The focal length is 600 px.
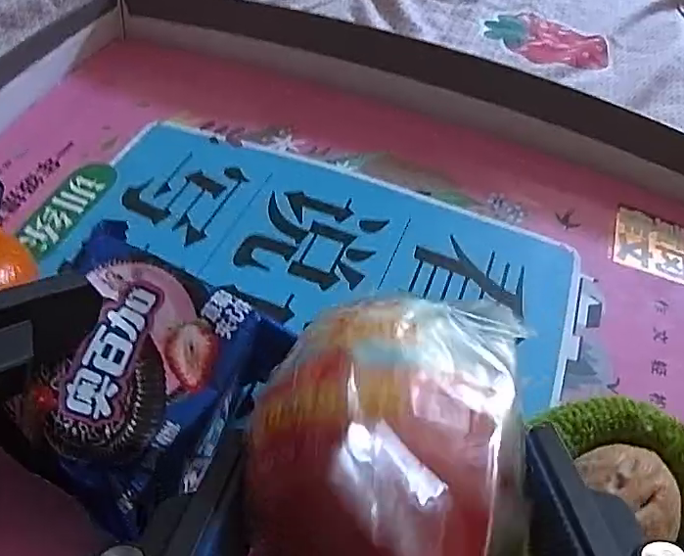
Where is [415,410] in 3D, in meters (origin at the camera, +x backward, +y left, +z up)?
(-0.092, -0.011, -0.021)

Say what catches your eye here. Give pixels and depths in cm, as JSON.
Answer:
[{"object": "Oreo packet", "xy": [127, 377], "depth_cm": 12.2}, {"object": "wrapped snack bag", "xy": [387, 465], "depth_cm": 8.7}]

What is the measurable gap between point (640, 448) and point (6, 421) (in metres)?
0.145

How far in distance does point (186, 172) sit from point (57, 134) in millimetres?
63

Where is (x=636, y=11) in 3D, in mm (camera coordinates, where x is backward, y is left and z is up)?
(-336, -192, 179)

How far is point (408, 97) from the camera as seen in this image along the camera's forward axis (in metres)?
0.236

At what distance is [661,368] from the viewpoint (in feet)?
0.540

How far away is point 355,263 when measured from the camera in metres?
0.183

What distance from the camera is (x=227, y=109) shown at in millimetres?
231

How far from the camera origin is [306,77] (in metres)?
0.246

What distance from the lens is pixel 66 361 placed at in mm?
120

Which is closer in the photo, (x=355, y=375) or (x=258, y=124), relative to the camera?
(x=355, y=375)

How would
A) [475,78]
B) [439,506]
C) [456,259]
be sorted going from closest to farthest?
[439,506], [456,259], [475,78]

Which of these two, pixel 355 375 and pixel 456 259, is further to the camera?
pixel 456 259

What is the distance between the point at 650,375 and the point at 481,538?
106 millimetres

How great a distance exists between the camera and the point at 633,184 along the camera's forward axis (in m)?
0.219

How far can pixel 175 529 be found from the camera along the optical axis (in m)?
0.085

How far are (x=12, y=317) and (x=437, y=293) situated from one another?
120 mm
